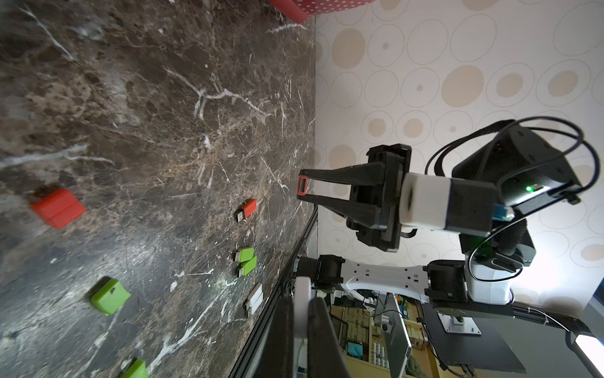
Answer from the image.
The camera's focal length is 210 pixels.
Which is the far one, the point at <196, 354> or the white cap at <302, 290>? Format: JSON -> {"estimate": "point at <196, 354>"}
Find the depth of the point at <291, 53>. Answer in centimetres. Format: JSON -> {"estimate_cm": 46.2}
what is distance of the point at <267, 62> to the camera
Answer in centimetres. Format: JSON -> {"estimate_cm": 36.3}
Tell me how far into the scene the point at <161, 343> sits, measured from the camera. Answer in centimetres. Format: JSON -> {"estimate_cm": 21.1}
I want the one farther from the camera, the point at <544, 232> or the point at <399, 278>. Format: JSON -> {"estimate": "point at <544, 232>"}
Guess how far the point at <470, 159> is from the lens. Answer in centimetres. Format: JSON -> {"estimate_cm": 21.5}
